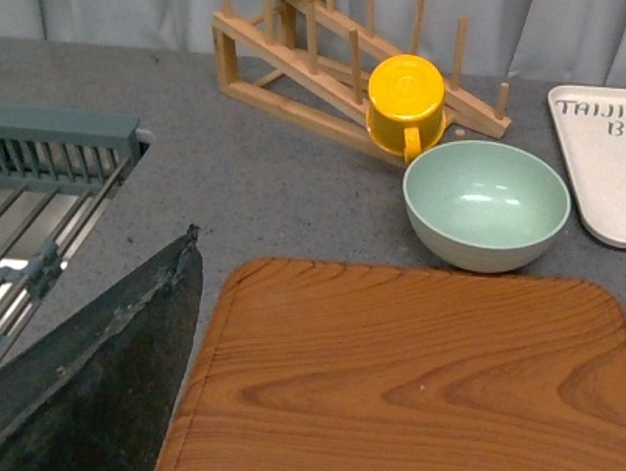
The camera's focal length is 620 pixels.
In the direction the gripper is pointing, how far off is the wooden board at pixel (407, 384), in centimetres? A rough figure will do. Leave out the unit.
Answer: 20
